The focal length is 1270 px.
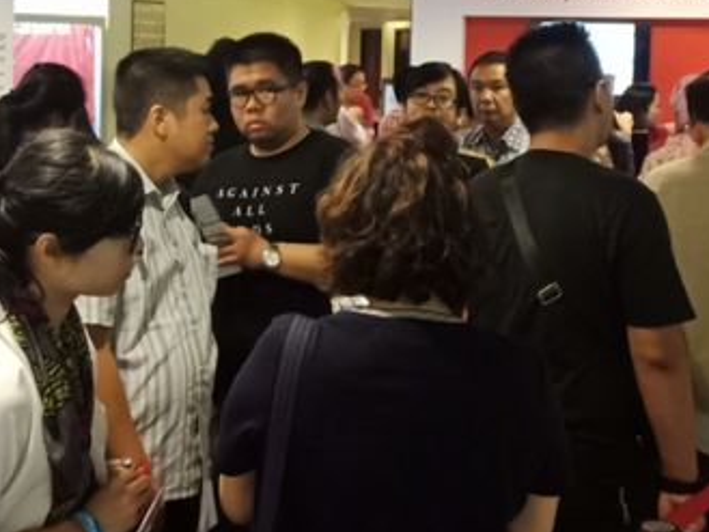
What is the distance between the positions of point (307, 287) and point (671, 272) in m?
1.02

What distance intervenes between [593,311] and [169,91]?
3.12 ft

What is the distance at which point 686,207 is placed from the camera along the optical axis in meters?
2.78

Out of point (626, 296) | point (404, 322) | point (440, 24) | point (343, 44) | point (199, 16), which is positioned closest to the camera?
point (404, 322)

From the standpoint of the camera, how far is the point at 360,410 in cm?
161

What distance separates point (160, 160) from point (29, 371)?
100 centimetres

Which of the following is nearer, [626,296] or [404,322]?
[404,322]

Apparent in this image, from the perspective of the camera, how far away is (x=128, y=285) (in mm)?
2410

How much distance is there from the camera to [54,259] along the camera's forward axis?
5.63ft

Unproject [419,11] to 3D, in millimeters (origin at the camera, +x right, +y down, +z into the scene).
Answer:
(567, -2232, 11017)

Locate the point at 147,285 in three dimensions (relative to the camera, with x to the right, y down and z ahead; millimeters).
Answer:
(-390, 35, 2425)

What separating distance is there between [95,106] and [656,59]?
642 centimetres

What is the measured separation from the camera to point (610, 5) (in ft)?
33.7

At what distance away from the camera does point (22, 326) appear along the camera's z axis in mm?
1679

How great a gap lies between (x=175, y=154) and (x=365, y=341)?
3.57 feet

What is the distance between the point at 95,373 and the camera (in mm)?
1974

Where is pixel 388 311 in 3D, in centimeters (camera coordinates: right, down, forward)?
(5, 6, 169)

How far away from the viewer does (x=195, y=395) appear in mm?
2465

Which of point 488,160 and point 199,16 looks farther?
point 199,16

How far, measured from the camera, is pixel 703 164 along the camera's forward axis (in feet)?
9.12

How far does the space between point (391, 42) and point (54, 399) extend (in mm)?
20725

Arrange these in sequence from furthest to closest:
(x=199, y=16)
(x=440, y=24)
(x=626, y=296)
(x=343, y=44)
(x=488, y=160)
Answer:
(x=343, y=44), (x=199, y=16), (x=440, y=24), (x=488, y=160), (x=626, y=296)

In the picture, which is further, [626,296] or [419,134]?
[626,296]
